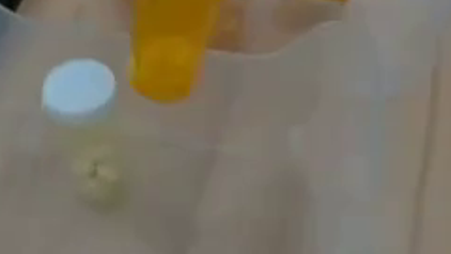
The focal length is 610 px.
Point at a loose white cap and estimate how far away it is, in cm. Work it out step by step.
Location: (79, 89)
Edges: (44, 103), (112, 76)
Apparent size = √((112 - 44)² + (103 - 76)²) = 73 px
True size ≈ 2.6 cm
Depth = focal length · true size / apparent size = 610 · 2.6 / 73 = 21.7 cm
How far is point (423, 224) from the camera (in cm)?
26.1
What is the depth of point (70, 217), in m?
0.266
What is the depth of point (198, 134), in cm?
28.7
